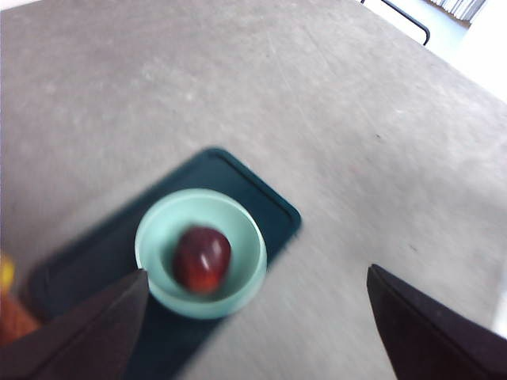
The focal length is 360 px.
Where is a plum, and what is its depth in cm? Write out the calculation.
Location: (202, 258)
Edge pixels: (190, 291), (211, 229)
Apparent size = √((211 − 190)² + (291 − 229)²) = 65 px
True size ≈ 6.5 cm
Depth = focal length × true size ÷ apparent size = 360 × 6.5 ÷ 65 = 36.0 cm
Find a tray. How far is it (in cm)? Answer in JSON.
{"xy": [261, 199], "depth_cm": 46.2}
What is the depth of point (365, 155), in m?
0.567
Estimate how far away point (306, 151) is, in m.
0.538
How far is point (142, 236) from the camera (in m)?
0.344
